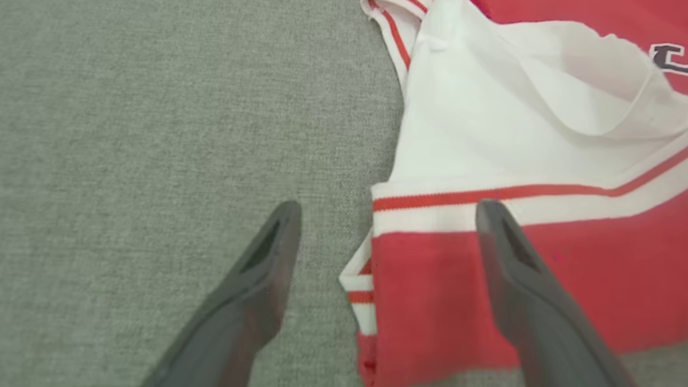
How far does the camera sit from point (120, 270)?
Depth: 13.0 centimeters.
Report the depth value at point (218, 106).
About 16.3 centimeters from the camera.
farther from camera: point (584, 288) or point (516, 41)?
Point (516, 41), it's more distant.
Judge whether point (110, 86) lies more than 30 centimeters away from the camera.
no
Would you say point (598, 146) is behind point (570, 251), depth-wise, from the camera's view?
yes
